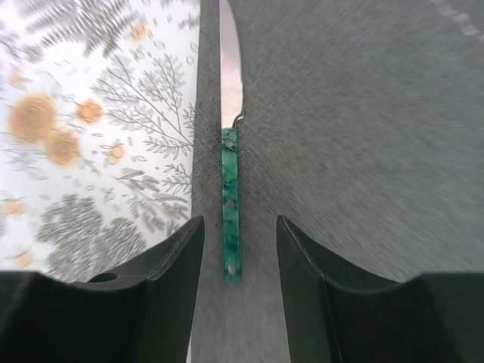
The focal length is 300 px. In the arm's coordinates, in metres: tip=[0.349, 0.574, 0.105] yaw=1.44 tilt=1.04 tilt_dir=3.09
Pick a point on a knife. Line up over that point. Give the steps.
Knife: at (231, 72)
Where the gripper would land: (254, 226)
Error right in the picture ~ -0.017 m
Error up in the picture ~ 0.121 m
Picture right, in the arm's axes = (cos(yaw), sin(yaw)) = (cos(1.44), sin(1.44)) = (0.130, 0.991)
Picture up, in the arm's axes = (-sin(yaw), cos(yaw)) = (-0.991, 0.130)
Move = error right * picture right + error up * picture up = -0.017 * (0.130, 0.991) + 0.121 * (-0.991, 0.130) = (-0.122, -0.001) m
New position = tip + move = (0.349, 0.574) + (-0.122, -0.001) = (0.227, 0.573) m
Length of the move = sqrt((-0.122)**2 + (-0.001)**2) = 0.122 m
Lined up before moving (within 0.02 m)? 0.122 >= 0.02, so no
